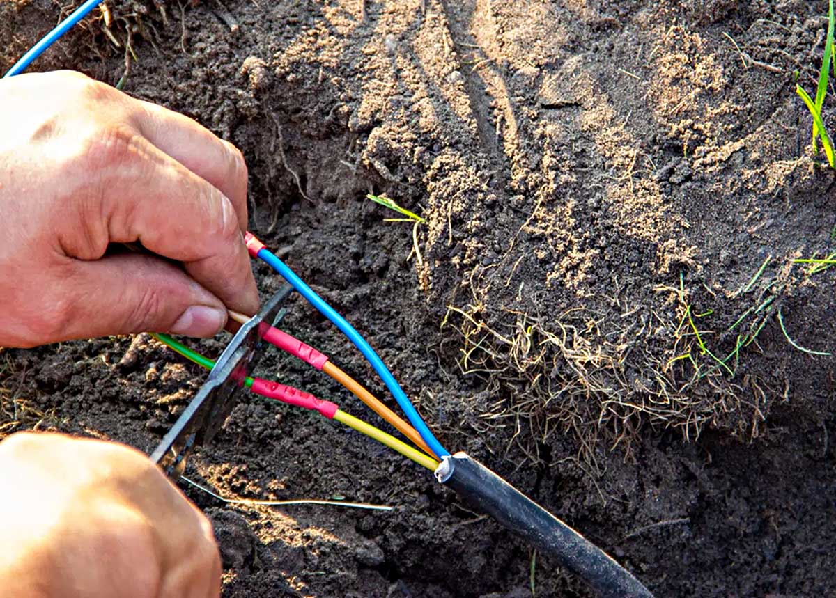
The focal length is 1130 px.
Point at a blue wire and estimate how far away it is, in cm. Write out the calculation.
Location: (359, 345)
Edges: (269, 250), (448, 454)
Span in the image = √((448 - 269)² + (454 - 250)²) = 271 px
Physical span ≈ 7.7 cm
Depth = focal length · physical span / span in the image = 1130 · 7.7 / 271 = 32.1 cm
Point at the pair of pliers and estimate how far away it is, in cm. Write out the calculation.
Location: (217, 390)
Edges: (164, 470), (289, 285)
Span in the image = √((289 - 164)² + (470 - 285)²) = 223 px
Physical span ≈ 6.0 cm
Depth = focal length · physical span / span in the image = 1130 · 6.0 / 223 = 30.4 cm
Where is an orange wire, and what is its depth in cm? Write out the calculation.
Location: (362, 396)
Edges: (230, 309), (437, 456)
Span in the image = √((437 - 230)² + (456 - 309)²) = 254 px
Physical span ≈ 7.2 cm
Depth = focal length · physical span / span in the image = 1130 · 7.2 / 254 = 32.0 cm
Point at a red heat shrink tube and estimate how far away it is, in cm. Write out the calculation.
Location: (293, 397)
Edges: (252, 383), (336, 411)
Span in the image = √((336 - 252)² + (411 - 383)²) = 89 px
Physical span ≈ 2.5 cm
Depth = focal length · physical span / span in the image = 1130 · 2.5 / 89 = 31.7 cm
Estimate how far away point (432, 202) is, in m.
0.338
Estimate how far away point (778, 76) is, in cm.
34.0
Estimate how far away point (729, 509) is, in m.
0.352
